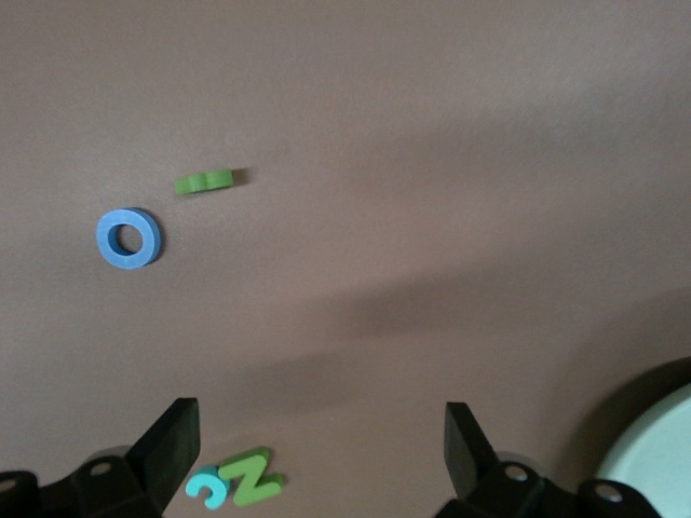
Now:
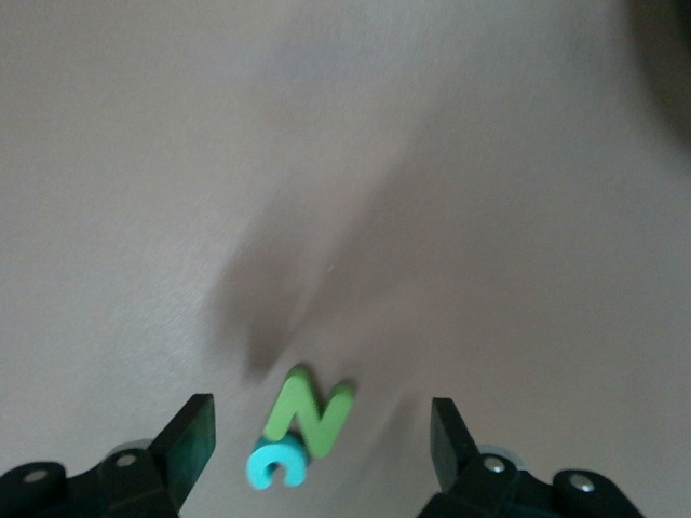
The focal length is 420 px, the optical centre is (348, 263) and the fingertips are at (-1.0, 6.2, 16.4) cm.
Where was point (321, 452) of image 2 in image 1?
[238, 503]
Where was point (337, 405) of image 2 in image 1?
[270, 487]
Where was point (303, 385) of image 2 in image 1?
[264, 464]
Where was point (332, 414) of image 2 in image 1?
[263, 489]
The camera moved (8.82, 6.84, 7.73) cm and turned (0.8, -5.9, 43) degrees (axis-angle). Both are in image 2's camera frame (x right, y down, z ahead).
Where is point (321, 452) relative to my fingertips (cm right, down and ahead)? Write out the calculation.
In image 1: (238, 503)
Lens distortion: small
Without the rotation = (238, 503) rotated by (-0.8, 5.9, -43) degrees = (474, 506)
Disparity in x = 474 - 321 = 153 px
Pixels from centre = 474 - 348 = 126 px
Depth = (focal length * move right - pixels from centre * move ahead) / disparity = (420 * 8.82 - 126 * 7.73) / 153 = (3704.4 - 973.98) / 153 = 2730.42 / 153 = 17.8 cm
Right of the camera = (x - centre x) * depth / focal length = (321 - 348) * 17.8 / 420 = -1.1 cm
Down from the camera = (y - centre y) * depth / focal length = (452 - 263) * 17.8 / 420 = 8.0 cm
Offset = (right, down, depth) - fingertips = (-1.1, 8.0, 17.8) - (-1.0, 6.2, 16.4) = (-0.1, 1.8, 1.4) cm
Would the fingertips close on that exact spot? no
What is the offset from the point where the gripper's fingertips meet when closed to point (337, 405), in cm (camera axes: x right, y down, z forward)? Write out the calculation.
In image 1: (270, 487)
Lens distortion: small
Without the rotation = (270, 487) rotated by (-0.8, 5.9, -43) degrees = (487, 473)
Disparity in x = 487 - 337 = 150 px
Pixels from centre = 487 - 348 = 139 px
Depth = (focal length * move right - pixels from centre * move ahead) / disparity = (420 * 8.82 - 139 * 7.73) / 150 = (3704.4 - 1074.47) / 150 = 2629.93 / 150 = 17.5 cm
Right of the camera = (x - centre x) * depth / focal length = (337 - 348) * 17.5 / 420 = -0.5 cm
Down from the camera = (y - centre y) * depth / focal length = (405 - 263) * 17.5 / 420 = 5.9 cm
Offset = (right, down, depth) - fingertips = (-0.5, 5.9, 17.5) - (-1.0, 6.2, 16.4) = (0.5, -0.3, 1.1) cm
Would the fingertips close on that exact spot? maybe
